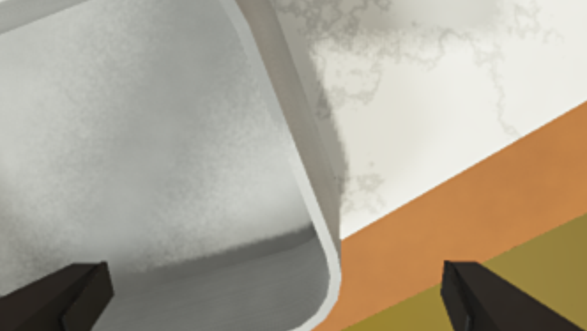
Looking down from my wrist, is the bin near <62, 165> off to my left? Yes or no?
yes
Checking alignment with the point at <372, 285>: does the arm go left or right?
Right, that's it.
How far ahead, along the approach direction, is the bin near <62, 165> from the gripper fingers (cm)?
14.4 cm forward.
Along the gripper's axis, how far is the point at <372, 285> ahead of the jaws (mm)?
144 mm more.
